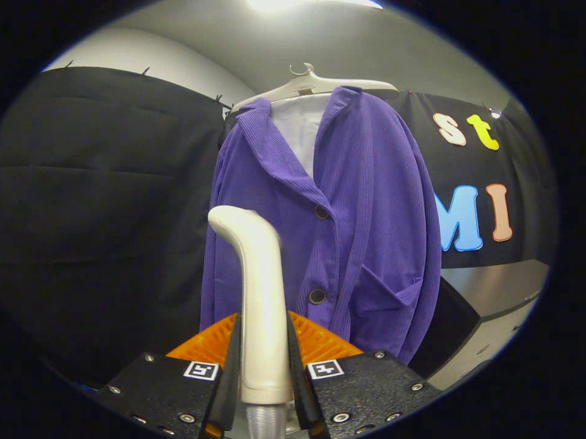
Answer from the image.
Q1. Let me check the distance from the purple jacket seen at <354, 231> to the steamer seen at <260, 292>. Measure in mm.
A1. Somewhere around 160 mm.

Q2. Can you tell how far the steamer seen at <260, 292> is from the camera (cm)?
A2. Looks like 11.8 cm.

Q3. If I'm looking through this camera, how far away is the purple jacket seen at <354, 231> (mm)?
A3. That's 241 mm.

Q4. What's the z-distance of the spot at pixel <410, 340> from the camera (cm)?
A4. About 21.5 cm from the camera.

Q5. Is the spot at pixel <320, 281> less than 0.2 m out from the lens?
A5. nope

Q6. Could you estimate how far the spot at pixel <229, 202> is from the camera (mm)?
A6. Maybe 312 mm.

